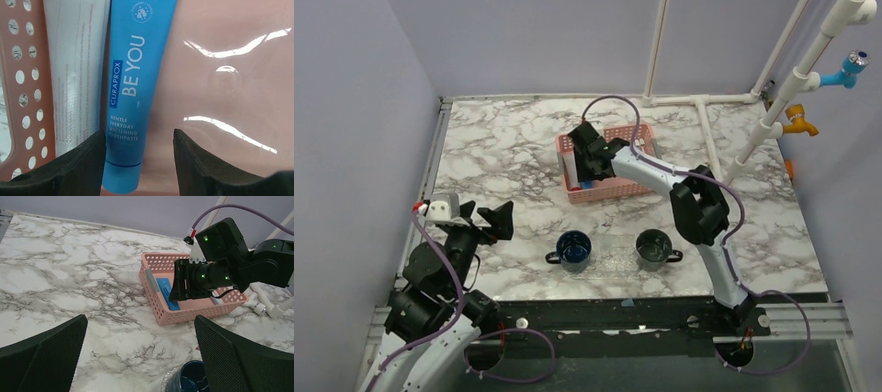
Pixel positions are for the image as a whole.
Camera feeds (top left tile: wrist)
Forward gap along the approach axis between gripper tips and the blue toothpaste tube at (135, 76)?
roughly 2.8 centimetres
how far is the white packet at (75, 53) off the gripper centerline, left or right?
left: 4.2 centimetres
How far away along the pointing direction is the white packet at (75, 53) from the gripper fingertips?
roughly 4.1 centimetres
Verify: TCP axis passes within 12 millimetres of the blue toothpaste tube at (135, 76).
no
